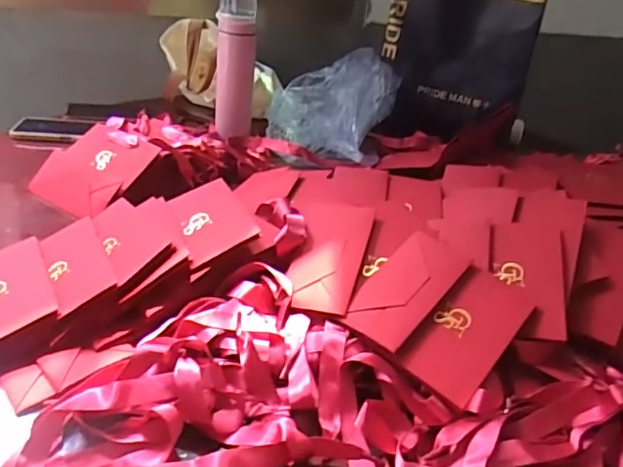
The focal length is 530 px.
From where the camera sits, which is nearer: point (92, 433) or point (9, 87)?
point (92, 433)

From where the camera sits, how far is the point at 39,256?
1.812ft

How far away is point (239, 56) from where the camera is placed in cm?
93.8

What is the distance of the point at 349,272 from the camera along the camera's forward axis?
53.6cm

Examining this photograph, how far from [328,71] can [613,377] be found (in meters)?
0.714

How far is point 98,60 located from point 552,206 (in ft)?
3.722

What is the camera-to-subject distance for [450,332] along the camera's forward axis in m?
0.494

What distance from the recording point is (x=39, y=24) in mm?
1207

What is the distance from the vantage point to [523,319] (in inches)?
19.66

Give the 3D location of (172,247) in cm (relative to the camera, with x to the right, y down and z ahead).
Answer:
(-13.3, 1.3, 51.4)

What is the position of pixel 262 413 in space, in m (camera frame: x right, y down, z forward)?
(-0.042, 0.152, 0.453)

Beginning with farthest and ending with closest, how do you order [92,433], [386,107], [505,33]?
[386,107], [505,33], [92,433]

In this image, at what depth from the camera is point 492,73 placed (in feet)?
3.451

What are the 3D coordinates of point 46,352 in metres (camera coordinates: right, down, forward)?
(-0.234, 0.105, 0.472)

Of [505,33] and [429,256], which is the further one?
[505,33]

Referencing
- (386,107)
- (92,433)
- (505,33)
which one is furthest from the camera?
(386,107)

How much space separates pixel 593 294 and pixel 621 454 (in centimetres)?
17.0

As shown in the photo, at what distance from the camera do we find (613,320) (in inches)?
21.22

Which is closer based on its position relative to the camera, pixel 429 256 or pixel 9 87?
pixel 429 256

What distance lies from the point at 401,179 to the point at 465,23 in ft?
1.629

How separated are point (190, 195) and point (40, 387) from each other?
0.855ft

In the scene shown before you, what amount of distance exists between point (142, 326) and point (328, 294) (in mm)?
176

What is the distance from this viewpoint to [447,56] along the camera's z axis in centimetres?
107.2
